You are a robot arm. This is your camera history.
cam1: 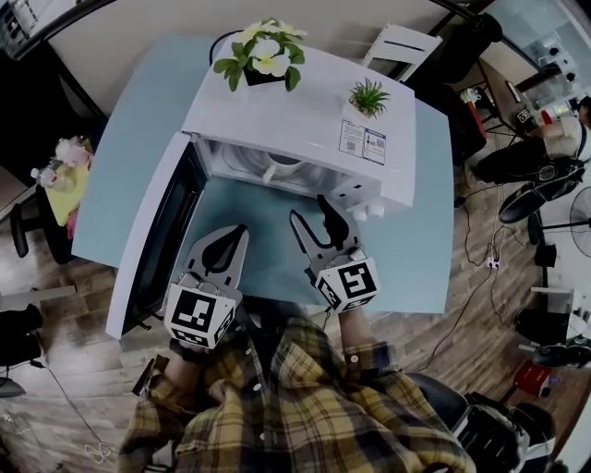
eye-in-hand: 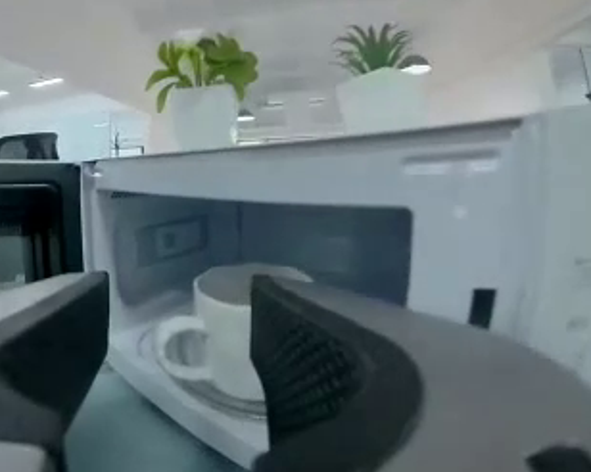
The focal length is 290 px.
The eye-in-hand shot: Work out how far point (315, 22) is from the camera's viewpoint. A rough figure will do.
It's roughly 13 feet from the lens.

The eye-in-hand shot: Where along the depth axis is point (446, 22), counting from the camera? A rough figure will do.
It's 13 feet away.

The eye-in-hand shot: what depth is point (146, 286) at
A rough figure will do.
Approximately 1 foot.

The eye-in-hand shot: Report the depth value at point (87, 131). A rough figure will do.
The camera is 13 feet from point (87, 131).

